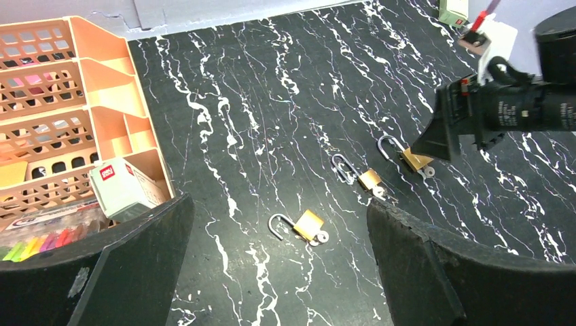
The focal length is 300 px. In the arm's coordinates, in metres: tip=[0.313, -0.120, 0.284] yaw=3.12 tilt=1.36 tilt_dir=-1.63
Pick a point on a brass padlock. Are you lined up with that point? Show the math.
Brass padlock: pixel (306, 227)
Going straight down, the gripper lands at: (242, 271)
Offset right in the image ~ 0.085 m
Offset up in the image ~ 0.061 m
Image right, in the arm's axes = (cos(yaw), sin(yaw)) = (cos(3.12), sin(3.12)) = (-1.000, 0.022)
Image up, in the arm's axes = (-sin(yaw), cos(yaw)) = (-0.022, -1.000)
Move = offset right * image right + offset up * image up = 0.085 * (-1.000, 0.022) + 0.061 * (-0.022, -1.000) = (-0.086, -0.059) m
Target = tip + move = (0.313, -0.120) + (-0.086, -0.059) = (0.227, -0.179) m
Length of the move = sqrt((-0.086)**2 + (-0.059)**2) = 0.104 m
Lined up (within 0.02 m)? 0.104 >= 0.02, so no
